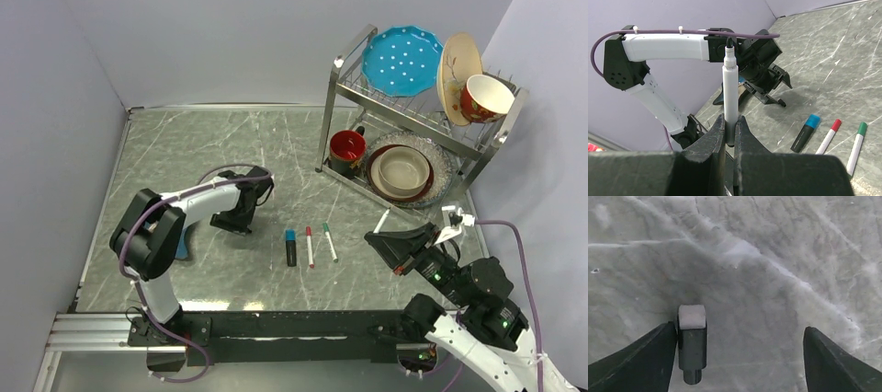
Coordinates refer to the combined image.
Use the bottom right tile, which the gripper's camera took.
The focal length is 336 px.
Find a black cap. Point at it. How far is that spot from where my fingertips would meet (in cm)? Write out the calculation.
Where the fingertips would meet: pixel (739, 332), depth ≈ 14.9 cm
Black cap: pixel (691, 342), depth ≈ 14.8 cm
Forward = object depth - fingertip depth = 14.8 - 14.9 = -0.1 cm
Right of the fingertips ≈ -2.1 cm
Down from the fingertips ≈ 0.4 cm
Distance = sqrt(forward^2 + right^2 + down^2) = sqrt((-0.1)^2 + (-2.1)^2 + 0.4^2) = 2.1 cm
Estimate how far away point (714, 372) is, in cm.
17.4
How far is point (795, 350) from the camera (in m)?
0.18
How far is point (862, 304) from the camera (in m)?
0.17
